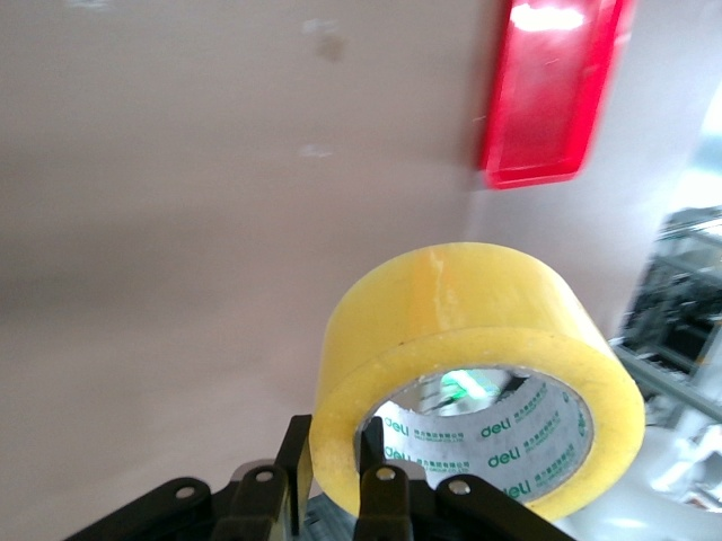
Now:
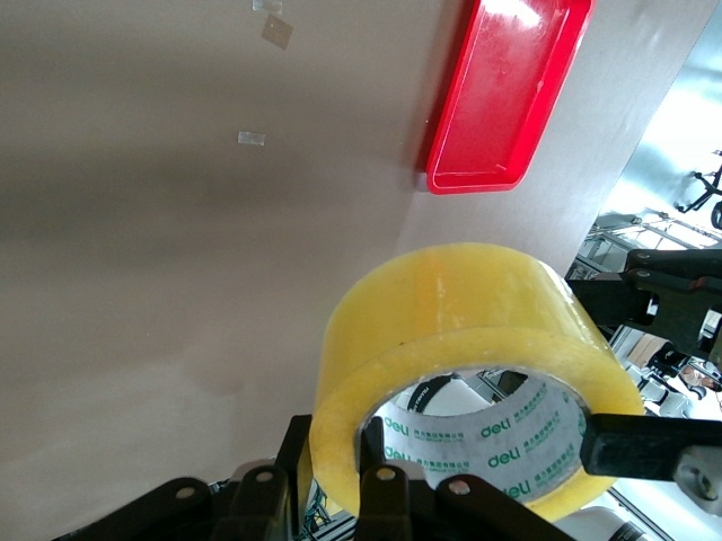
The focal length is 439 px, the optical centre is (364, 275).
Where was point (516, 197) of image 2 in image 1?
[579, 188]
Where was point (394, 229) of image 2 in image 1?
[457, 230]
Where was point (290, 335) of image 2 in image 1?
hidden
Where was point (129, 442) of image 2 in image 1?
[222, 456]
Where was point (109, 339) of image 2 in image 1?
[201, 352]
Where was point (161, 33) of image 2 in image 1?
[232, 62]
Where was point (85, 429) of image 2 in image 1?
[184, 443]
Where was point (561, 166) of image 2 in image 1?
[623, 152]
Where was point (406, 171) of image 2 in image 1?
[465, 169]
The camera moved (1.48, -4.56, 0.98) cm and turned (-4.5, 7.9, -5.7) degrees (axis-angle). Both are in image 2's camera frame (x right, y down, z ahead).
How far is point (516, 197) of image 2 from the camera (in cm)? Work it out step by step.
In image 1: (579, 188)
Lens distortion: small
Corrected for the turn = (579, 188) rotated by (4.5, -7.9, 5.7) degrees = (520, 176)
Shift in y = 176 - 197 = -21 px
Pixels from centre = 176 - 275 = -99 px
Depth = (focal length * move down - pixels from centre * move ahead) / shift = (439 * (-4.56) - (-99) * 0.98) / (-21) = (-2001.84 - (-97.02)) / (-21) = -1904.82 / (-21) = 90.7 cm
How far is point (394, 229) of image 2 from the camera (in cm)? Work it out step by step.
In image 1: (457, 230)
Lens distortion: small
Corrected for the turn = (457, 230) rotated by (4.5, -7.9, 5.7) degrees = (402, 203)
Shift in y = 203 - 229 = -26 px
Pixels from centre = 203 - 275 = -72 px
Depth = (focal length * move down - pixels from centre * move ahead) / shift = (439 * (-4.56) - (-72) * 0.98) / (-26) = (-2001.84 - (-70.56)) / (-26) = -1931.28 / (-26) = 74.3 cm
